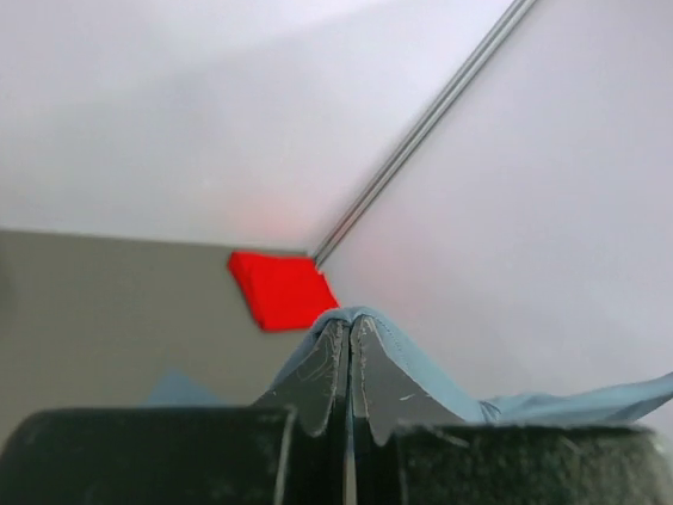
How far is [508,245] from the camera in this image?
94.6cm

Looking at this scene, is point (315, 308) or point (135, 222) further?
point (315, 308)

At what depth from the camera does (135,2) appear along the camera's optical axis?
2.056ft

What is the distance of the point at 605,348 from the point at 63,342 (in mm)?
904

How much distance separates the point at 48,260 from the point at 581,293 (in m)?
0.95

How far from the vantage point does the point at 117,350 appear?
75.7cm

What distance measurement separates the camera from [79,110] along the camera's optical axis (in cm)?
70.3

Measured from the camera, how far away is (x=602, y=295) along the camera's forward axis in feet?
2.69

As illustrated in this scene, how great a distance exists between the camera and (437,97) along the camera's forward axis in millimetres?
1052

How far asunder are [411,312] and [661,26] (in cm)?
72.3

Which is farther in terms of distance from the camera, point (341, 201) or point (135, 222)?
point (341, 201)

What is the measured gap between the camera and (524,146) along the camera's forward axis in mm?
935

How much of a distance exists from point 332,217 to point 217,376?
0.54 m

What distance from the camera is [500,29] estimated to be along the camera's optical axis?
0.96m

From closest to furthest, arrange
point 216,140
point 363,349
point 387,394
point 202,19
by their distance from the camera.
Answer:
1. point 387,394
2. point 363,349
3. point 202,19
4. point 216,140

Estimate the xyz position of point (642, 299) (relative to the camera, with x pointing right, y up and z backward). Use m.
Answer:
(0.524, -0.080, -0.776)

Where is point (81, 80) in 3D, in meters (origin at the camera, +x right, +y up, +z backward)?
(-0.363, 0.245, -0.672)

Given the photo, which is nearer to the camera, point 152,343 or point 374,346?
point 374,346

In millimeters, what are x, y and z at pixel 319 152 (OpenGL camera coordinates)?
(-37, 216, -1014)

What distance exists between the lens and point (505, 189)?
0.96m

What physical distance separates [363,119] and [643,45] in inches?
20.67

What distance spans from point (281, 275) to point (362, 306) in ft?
0.73

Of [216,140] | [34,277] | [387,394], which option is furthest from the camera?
[216,140]
